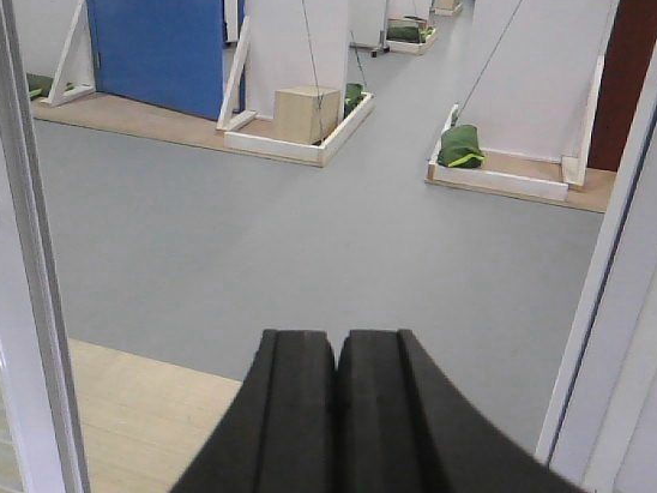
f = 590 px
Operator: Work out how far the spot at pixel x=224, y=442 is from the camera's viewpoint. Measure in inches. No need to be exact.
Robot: It's roughly 3 in from the lens.
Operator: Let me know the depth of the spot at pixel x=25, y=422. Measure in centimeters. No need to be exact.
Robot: Looks like 83 cm.
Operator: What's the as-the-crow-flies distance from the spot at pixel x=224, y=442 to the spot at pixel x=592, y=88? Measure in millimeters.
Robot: Estimated: 3201 mm.
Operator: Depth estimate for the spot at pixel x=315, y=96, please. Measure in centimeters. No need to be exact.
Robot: Maybe 289 cm.
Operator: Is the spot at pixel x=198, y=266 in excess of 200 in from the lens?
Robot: no
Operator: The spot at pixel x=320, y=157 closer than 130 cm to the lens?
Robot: no
